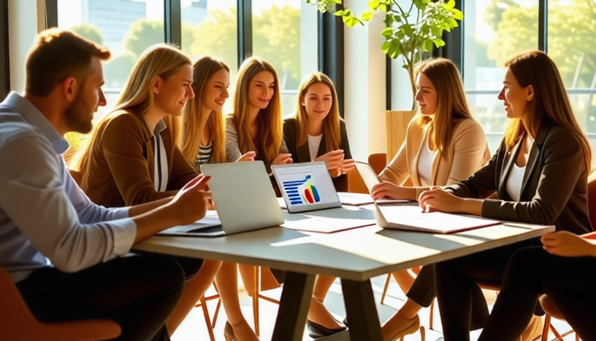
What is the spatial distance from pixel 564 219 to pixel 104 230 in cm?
162

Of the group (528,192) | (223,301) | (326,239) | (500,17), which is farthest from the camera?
(500,17)

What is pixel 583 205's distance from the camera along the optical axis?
2900mm

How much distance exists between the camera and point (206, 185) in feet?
9.01

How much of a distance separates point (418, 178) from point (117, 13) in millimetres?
1997

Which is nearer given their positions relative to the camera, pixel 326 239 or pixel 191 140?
pixel 326 239

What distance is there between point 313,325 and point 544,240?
1.48 metres

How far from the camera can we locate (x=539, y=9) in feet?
16.2

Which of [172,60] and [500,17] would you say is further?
[500,17]

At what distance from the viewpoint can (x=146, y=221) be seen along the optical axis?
226cm

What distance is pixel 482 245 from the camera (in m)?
2.20

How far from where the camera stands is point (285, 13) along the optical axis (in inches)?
221

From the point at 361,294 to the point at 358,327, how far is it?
91mm

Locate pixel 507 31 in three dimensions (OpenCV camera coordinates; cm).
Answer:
(132, -88, 516)

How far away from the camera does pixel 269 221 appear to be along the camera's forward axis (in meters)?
2.51

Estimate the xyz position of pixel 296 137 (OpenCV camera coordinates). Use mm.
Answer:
(-8, -162, 4044)

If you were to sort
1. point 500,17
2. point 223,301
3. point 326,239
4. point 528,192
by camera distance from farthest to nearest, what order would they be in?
1. point 500,17
2. point 223,301
3. point 528,192
4. point 326,239

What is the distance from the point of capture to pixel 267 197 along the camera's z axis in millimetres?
2529

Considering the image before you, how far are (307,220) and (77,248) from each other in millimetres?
791

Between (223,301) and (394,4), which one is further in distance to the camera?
(394,4)

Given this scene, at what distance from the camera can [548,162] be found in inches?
109

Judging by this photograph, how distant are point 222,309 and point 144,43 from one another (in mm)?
1584

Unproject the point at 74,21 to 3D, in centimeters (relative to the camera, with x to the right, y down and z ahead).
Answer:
(-118, -79, 443)
